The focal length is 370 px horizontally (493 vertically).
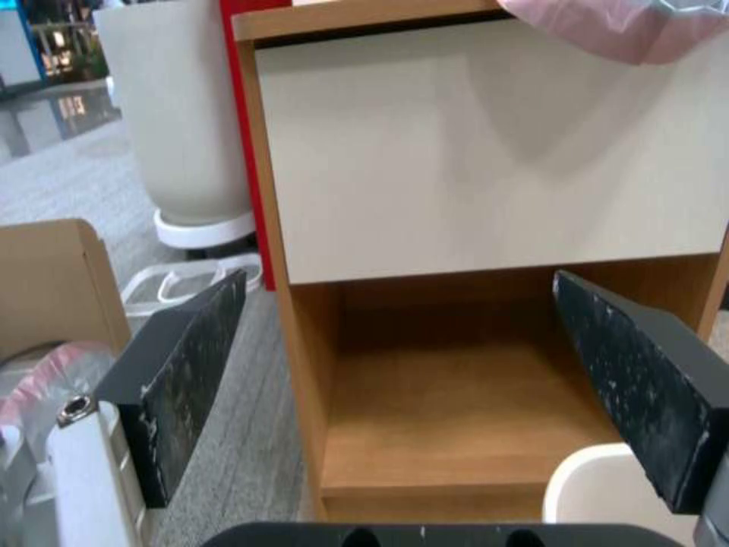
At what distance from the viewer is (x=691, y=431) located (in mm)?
71

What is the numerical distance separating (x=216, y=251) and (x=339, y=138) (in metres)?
0.831

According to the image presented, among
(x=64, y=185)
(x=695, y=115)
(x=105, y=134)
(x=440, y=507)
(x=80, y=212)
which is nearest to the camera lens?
(x=695, y=115)

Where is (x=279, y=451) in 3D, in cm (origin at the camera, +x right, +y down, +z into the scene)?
(-13.0, 20.3, 56.3)

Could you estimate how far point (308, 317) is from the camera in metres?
0.410

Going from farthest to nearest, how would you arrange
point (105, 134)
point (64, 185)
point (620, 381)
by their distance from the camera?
point (105, 134)
point (64, 185)
point (620, 381)

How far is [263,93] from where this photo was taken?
0.273 m

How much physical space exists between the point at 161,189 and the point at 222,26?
339 millimetres

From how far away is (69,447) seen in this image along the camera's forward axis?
0.064m

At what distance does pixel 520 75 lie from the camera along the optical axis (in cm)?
26.0

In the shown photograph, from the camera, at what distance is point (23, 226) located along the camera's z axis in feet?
2.223

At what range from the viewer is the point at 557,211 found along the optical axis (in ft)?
0.973

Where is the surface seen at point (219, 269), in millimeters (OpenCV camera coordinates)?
(-361, -8, 919)

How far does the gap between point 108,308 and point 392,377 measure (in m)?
0.609

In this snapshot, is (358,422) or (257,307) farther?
(257,307)

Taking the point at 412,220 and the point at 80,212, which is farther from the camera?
the point at 80,212

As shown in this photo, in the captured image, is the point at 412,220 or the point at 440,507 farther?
the point at 440,507

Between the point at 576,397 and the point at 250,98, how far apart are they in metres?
0.481

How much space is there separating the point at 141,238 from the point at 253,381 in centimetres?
78.8

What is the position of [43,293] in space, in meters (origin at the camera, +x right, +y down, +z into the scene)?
(-0.630, 0.029, 0.720)

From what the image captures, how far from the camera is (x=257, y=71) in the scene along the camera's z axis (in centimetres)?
26.8

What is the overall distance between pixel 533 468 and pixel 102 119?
3.872 metres

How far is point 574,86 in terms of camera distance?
0.857 feet
